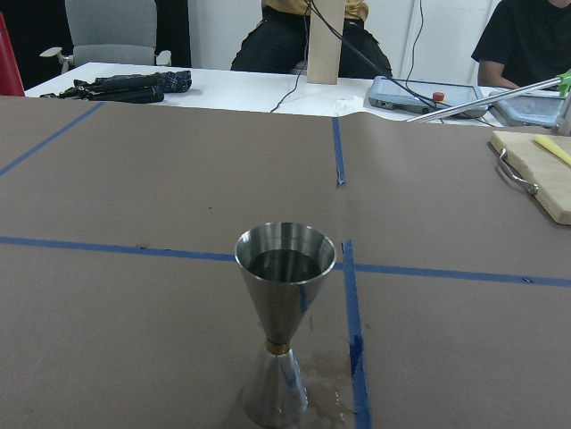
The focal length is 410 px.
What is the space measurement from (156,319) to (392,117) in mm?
875

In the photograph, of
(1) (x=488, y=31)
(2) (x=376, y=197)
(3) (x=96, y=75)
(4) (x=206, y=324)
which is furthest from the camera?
(1) (x=488, y=31)

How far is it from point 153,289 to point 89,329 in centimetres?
5.6

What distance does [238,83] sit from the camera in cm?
124.3

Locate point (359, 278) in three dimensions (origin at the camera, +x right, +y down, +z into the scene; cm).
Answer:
(6.3, 5.3, 36.0)

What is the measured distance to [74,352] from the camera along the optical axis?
28.4 cm

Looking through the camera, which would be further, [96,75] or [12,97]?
[96,75]

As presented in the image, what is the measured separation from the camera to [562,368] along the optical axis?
289 mm

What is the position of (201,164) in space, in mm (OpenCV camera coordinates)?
(-109, -67, 533)

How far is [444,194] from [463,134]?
221mm

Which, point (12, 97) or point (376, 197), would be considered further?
point (12, 97)

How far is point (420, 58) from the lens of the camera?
8.160 ft

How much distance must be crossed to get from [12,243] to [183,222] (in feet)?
0.505

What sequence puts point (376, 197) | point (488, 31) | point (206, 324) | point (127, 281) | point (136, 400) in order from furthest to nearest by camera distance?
point (488, 31) > point (376, 197) > point (127, 281) > point (206, 324) > point (136, 400)

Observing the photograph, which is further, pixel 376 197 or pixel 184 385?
pixel 376 197

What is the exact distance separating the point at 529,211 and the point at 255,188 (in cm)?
31.3

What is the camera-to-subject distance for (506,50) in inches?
62.28

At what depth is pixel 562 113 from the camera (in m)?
0.669

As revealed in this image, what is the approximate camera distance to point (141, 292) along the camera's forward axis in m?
0.334

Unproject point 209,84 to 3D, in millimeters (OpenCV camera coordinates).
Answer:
(-226, -389, 1220)

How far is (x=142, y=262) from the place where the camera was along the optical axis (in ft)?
1.202

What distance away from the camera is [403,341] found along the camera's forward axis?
30.3 cm

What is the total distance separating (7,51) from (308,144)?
60.6cm
